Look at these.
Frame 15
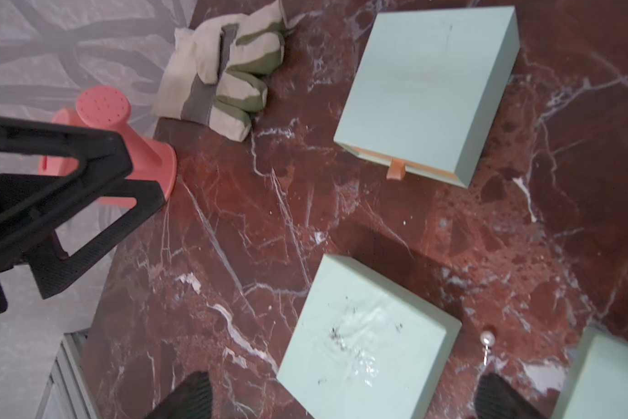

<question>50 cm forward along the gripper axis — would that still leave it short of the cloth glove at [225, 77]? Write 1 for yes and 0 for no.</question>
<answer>0</answer>
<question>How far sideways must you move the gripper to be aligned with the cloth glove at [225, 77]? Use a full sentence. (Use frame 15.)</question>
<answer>I need to move sideways to line up with the cloth glove at [225, 77], and the move is 13.8 cm left.</answer>
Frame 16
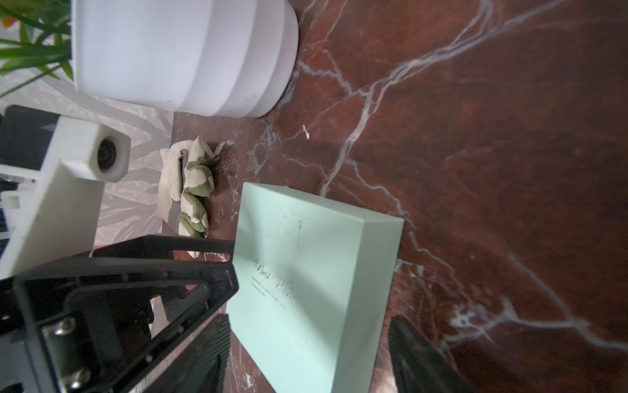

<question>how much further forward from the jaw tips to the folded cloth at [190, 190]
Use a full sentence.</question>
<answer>Moving straight along its axis, the tool tip reaches the level of the folded cloth at [190, 190] after 20.8 cm.</answer>
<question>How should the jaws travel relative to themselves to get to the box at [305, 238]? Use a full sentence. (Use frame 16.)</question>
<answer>The hand-frame displacement from the fingertips to the box at [305, 238] is 0.1 cm left, 2.7 cm up and 2.0 cm forward.</answer>
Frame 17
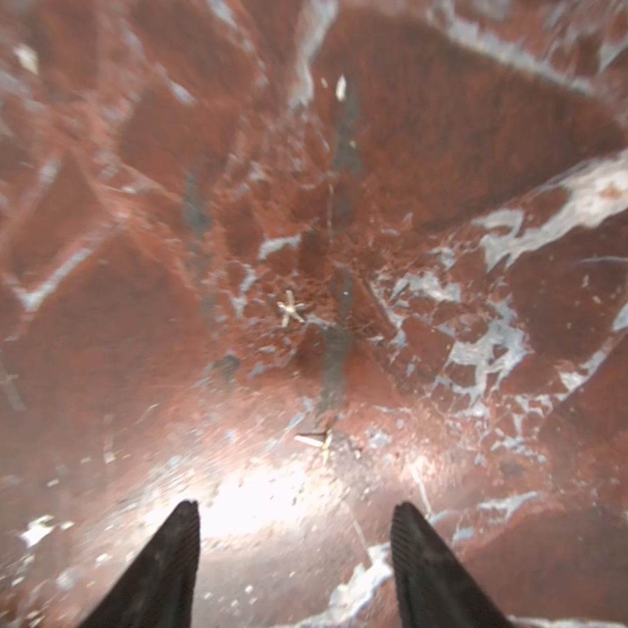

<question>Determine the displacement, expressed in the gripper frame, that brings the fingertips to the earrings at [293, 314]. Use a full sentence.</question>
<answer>Relative to the gripper's fingertips, the earrings at [293, 314] are positioned 0.1 cm left, 3.3 cm up and 4.8 cm forward.</answer>
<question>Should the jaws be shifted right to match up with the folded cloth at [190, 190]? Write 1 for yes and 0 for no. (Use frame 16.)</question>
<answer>0</answer>
